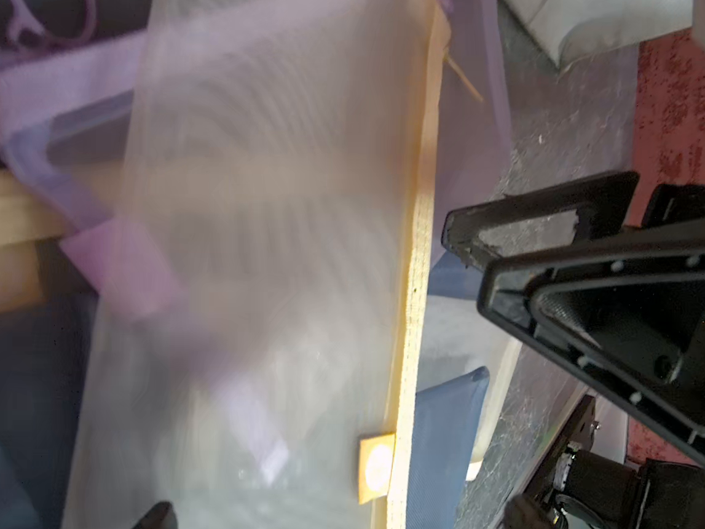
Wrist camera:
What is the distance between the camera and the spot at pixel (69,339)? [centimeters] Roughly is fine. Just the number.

10

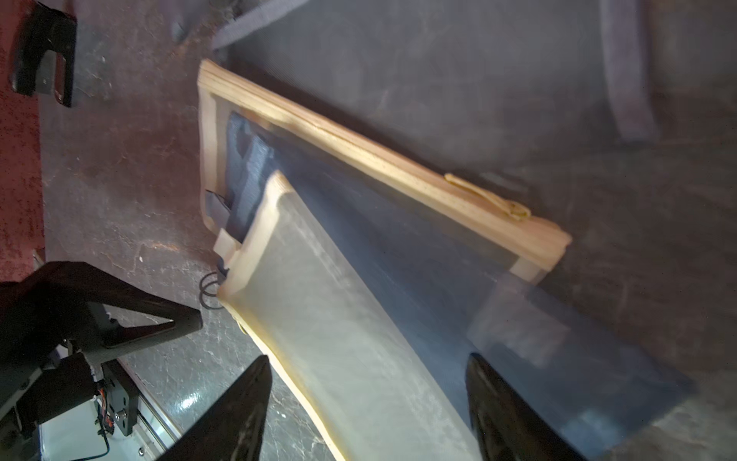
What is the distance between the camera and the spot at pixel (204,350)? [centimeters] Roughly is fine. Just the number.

25

